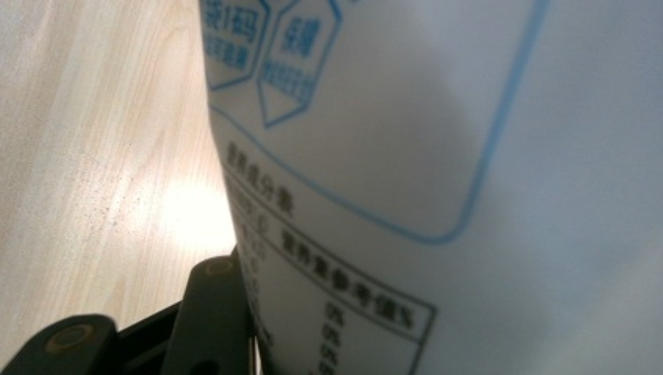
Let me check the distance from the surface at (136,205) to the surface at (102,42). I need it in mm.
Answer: Approx. 81 mm.
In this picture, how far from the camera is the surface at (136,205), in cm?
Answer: Approx. 18.3 cm.
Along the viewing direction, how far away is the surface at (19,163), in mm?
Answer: Approx. 119 mm.
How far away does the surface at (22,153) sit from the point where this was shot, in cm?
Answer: Approx. 11.9 cm.
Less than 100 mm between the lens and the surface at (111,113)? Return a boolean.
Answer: False
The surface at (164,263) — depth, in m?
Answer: Approx. 0.214 m.
